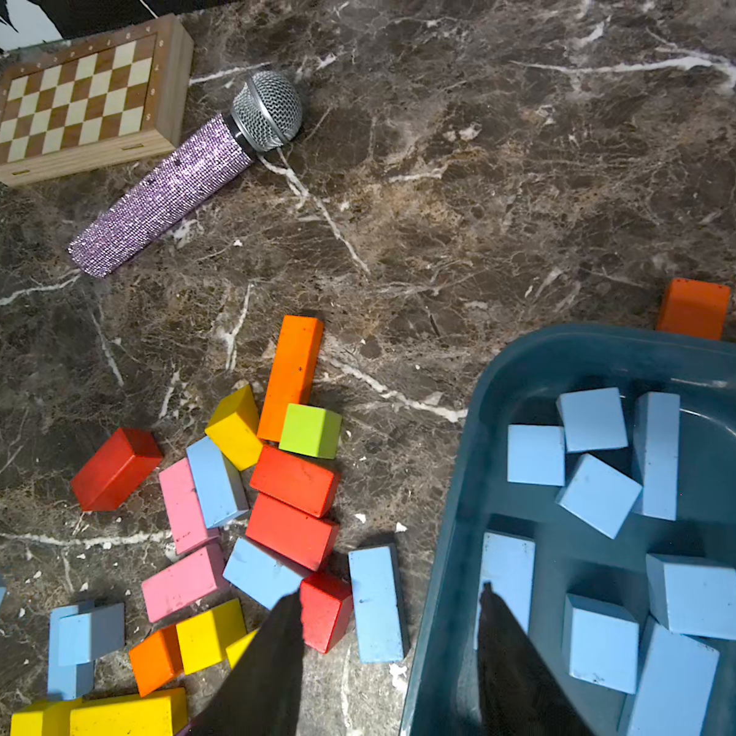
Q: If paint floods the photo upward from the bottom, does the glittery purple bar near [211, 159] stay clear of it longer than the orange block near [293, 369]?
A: yes
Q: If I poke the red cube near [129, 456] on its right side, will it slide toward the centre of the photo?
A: no
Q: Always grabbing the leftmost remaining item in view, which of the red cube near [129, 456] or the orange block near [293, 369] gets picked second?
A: the orange block
